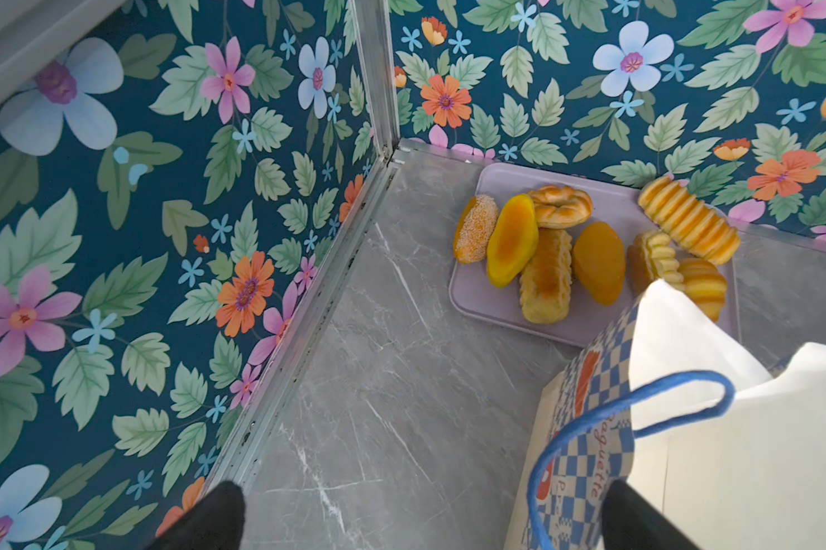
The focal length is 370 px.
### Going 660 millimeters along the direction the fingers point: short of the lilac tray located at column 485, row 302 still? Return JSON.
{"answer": false}

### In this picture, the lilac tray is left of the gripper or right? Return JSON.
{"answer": "right"}

